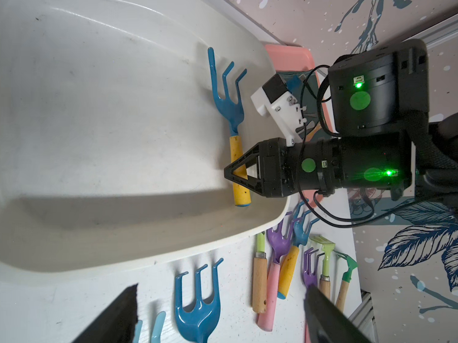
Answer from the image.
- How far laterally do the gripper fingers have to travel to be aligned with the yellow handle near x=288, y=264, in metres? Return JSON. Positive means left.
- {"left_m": -0.133}
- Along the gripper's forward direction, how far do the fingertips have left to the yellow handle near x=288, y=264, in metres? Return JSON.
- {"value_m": 0.225}
